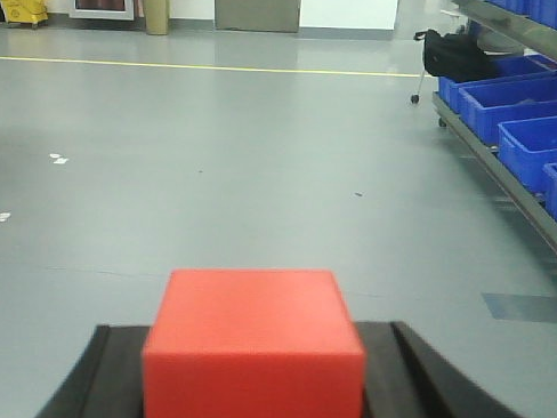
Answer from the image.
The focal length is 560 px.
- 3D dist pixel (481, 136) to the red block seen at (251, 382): 2.50 m
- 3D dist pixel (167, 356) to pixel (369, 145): 2.87 m
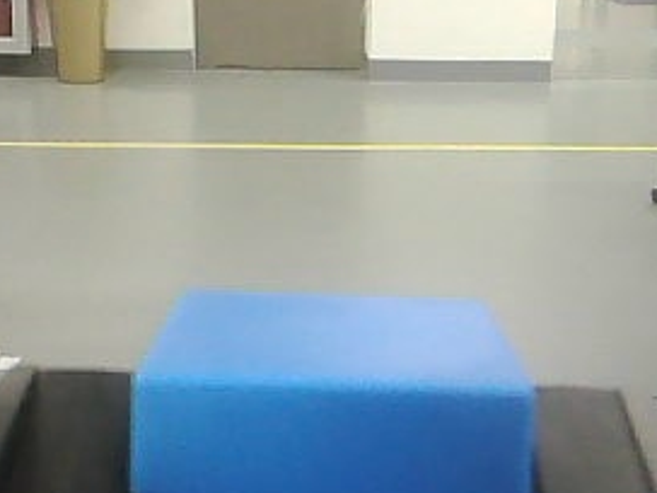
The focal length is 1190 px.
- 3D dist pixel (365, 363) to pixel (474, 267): 3.12 m
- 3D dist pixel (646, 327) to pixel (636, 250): 0.56 m
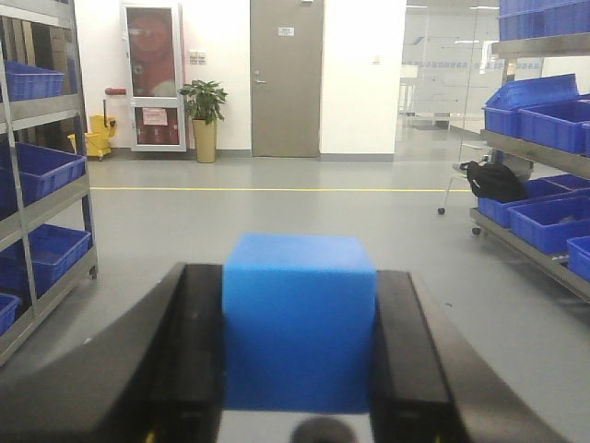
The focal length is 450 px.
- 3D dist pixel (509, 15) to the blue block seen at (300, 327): 3.03 m
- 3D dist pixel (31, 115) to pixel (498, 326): 2.15 m
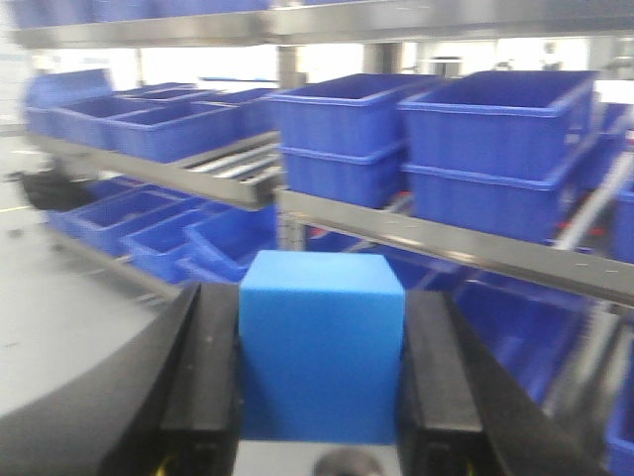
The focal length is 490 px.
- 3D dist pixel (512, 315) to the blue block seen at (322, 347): 1.92 m
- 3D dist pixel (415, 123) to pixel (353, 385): 1.08 m
